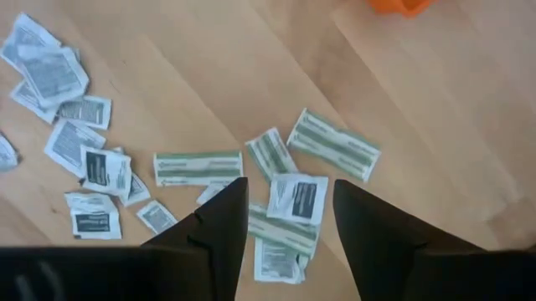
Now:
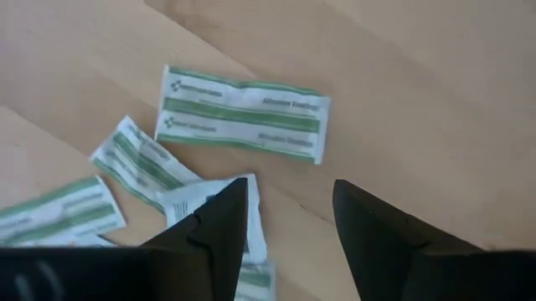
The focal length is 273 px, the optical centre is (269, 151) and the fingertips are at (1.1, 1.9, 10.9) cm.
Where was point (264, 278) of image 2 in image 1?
[312, 235]
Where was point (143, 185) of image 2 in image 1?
[267, 166]
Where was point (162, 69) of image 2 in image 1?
[302, 109]
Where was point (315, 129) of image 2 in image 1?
[368, 164]
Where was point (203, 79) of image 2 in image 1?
[321, 120]
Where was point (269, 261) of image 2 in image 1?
[318, 226]
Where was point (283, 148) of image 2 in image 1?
[349, 169]
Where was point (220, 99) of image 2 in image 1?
[326, 133]
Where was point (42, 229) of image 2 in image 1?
[192, 172]
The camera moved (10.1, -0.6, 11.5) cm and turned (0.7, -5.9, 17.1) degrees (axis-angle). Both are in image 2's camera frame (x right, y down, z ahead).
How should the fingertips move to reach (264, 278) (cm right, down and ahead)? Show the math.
In image 1: (312, 235)
Lens distortion: small
With the camera's turn undone = (312, 235) rotated by (-0.7, 5.9, -17.1) degrees = (365, 220)
Parallax in x = 365 - 264 = 101 px
Pixels from centre = 365 - 269 = 96 px
Depth = (focal length * move right - pixels from centre * move ahead) / parallax = (273 * 10.1 - 96 * 11.5) / 101 = (2757.3 - 1104) / 101 = 1653.3 / 101 = 16.4 cm
Right of the camera = (x - centre x) * depth / focal length = (264 - 269) * 16.4 / 273 = -0.3 cm
Down from the camera = (y - centre y) * depth / focal length = (278 - 151) * 16.4 / 273 = 7.6 cm
From the fingertips = (right, down, depth) - fingertips = (-0.3, 7.6, 16.4) - (1.1, 1.9, 10.9) = (-1.4, 5.7, 5.5) cm
Would closing now pinch that exact spot? no
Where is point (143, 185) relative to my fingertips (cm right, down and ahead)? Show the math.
In image 1: (267, 166)
Lens distortion: small
With the camera's turn undone = (267, 166) rotated by (-0.7, 5.9, -17.1) degrees = (300, 165)
Parallax in x = 300 - 143 = 157 px
Pixels from centre = 300 - 269 = 31 px
Depth = (focal length * move right - pixels from centre * move ahead) / parallax = (273 * 10.1 - 31 * 11.5) / 157 = (2757.3 - 356.5) / 157 = 2400.8 / 157 = 15.3 cm
Right of the camera = (x - centre x) * depth / focal length = (143 - 269) * 15.3 / 273 = -7.1 cm
Down from the camera = (y - centre y) * depth / focal length = (185 - 151) * 15.3 / 273 = 1.9 cm
From the fingertips = (right, down, depth) - fingertips = (-7.1, 1.9, 15.3) - (1.1, 1.9, 10.9) = (-8.2, 0.0, 4.4) cm
Would closing now pinch that exact spot? no
